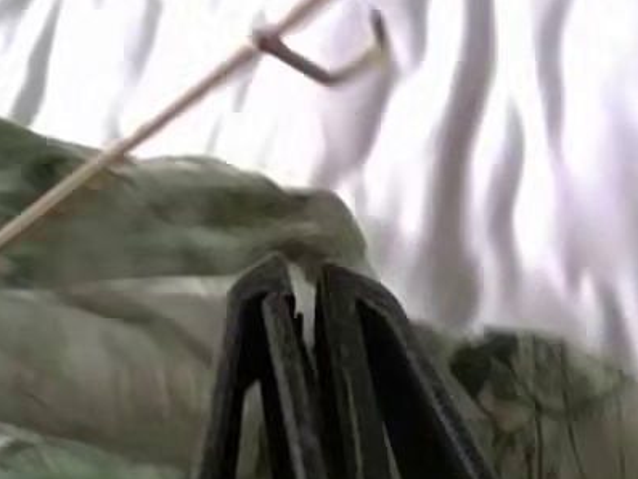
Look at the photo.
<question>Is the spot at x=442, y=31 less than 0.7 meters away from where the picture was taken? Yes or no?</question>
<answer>yes</answer>
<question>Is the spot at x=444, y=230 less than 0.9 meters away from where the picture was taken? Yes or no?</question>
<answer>yes</answer>
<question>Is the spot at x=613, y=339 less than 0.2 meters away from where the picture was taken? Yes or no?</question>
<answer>no</answer>
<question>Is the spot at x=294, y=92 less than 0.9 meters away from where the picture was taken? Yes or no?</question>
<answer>yes</answer>
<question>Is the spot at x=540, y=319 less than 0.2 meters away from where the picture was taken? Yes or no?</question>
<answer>no</answer>
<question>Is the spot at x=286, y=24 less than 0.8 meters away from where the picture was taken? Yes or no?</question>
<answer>yes</answer>
